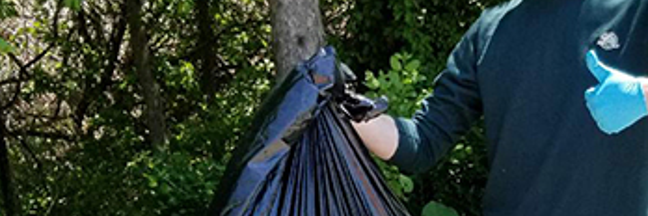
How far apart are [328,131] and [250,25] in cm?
566

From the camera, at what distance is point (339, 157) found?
2416mm

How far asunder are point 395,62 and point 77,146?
3729mm

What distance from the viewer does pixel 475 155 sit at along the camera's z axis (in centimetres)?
593

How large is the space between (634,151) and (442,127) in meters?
0.44

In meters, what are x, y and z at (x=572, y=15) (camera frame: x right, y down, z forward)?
(0.49, -0.18, 2.35)

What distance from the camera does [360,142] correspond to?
2.47m

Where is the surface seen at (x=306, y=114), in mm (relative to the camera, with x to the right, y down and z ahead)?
(-33, 13, 2415)

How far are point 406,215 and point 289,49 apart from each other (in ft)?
11.3

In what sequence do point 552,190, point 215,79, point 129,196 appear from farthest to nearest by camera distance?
1. point 215,79
2. point 129,196
3. point 552,190

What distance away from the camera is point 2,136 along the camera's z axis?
7540 mm

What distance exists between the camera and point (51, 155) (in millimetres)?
7907

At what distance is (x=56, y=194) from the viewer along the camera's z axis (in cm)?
702

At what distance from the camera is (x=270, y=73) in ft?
25.8

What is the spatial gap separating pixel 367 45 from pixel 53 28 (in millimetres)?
2172

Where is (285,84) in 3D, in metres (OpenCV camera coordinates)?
(-0.08, -0.05, 2.51)

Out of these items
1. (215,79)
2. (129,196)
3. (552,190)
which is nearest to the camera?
(552,190)

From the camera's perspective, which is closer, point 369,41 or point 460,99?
point 460,99

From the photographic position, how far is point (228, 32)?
8026 mm

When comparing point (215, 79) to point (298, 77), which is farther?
point (215, 79)

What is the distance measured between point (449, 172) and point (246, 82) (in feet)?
6.89

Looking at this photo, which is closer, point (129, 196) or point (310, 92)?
point (310, 92)

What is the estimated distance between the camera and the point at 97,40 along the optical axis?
7.96 metres
